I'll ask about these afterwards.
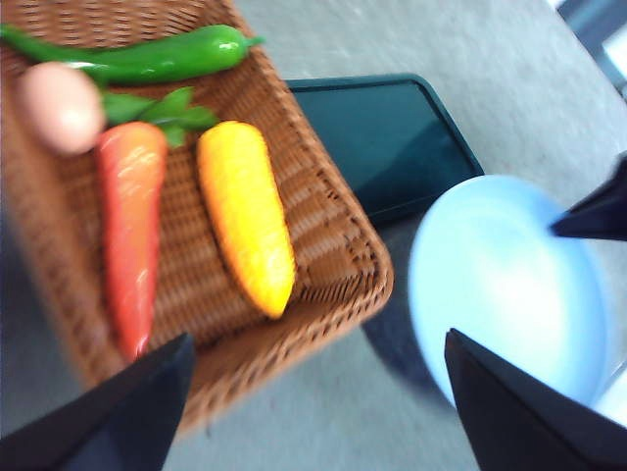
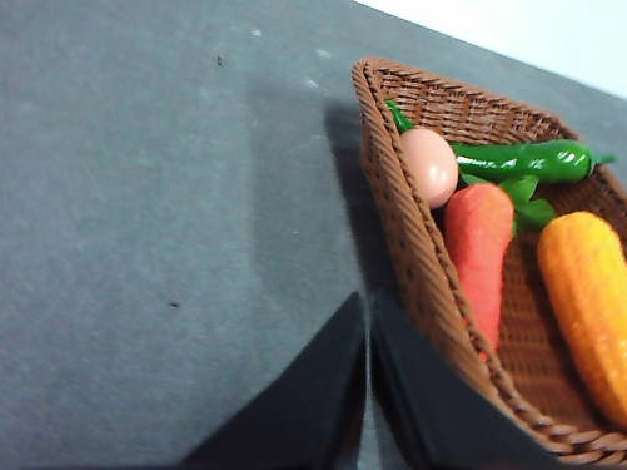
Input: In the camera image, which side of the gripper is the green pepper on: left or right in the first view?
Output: Left.
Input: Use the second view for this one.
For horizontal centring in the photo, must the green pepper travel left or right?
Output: Left.
